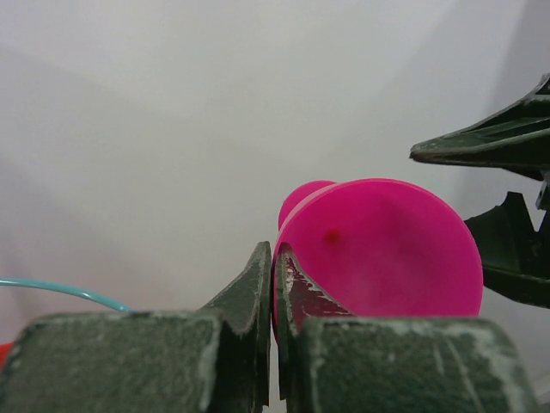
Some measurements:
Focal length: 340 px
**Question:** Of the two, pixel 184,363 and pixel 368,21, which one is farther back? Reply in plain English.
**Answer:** Comparing pixel 368,21 and pixel 184,363, the more distant object is pixel 368,21.

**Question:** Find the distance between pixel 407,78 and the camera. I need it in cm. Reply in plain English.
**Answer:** Pixel 407,78 is at a depth of 52.2 centimeters.

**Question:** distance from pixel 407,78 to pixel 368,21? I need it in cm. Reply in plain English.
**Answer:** The real-world distance between pixel 407,78 and pixel 368,21 is approximately 10.6 centimeters.

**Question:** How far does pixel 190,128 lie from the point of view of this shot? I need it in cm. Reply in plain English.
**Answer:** The distance between the lens and pixel 190,128 is 46.9 centimeters.

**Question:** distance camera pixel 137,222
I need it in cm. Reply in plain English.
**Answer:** Relative to the camera, pixel 137,222 sits at a depth of 47.4 centimeters.

